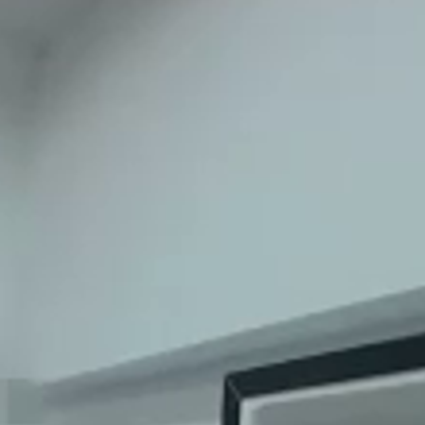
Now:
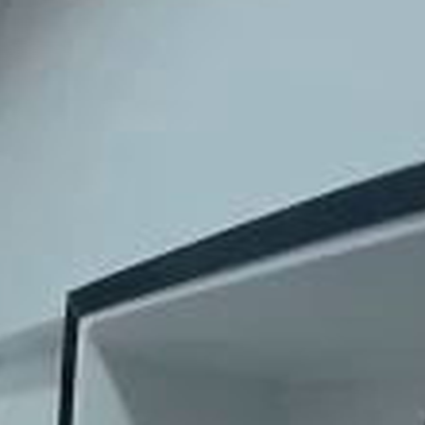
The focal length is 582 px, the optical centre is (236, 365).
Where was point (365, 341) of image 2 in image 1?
out of view
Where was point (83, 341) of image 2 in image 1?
[245, 424]
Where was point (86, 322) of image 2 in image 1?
[249, 406]
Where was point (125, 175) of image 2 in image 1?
[180, 232]
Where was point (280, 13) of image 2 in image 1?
[338, 81]
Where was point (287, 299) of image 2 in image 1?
out of view
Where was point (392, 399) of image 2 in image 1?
out of view
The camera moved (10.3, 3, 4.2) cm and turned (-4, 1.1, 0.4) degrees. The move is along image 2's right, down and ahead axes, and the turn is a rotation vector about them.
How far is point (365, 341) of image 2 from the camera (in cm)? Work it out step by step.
Match in image 1: out of view, so can't triangulate
Estimated depth ≈ 37.2 cm
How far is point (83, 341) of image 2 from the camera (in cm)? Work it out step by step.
Match in image 1: (245, 424)
Lens distortion: small
Corrected for the turn = (245, 424) rotated by (4, -1.1, -0.4) degrees = (234, 383)
Disparity in x = 234 - 83 = 151 px
Pixels from centre = 234 - 236 = -2 px
Depth = (focal length · move right - pixels from centre · move ahead) / disparity = (582 · 10.3 - (-2) · 4.2) / 151 = (5994.6 - (-8.4)) / 151 = 6003 / 151 = 39.8 cm
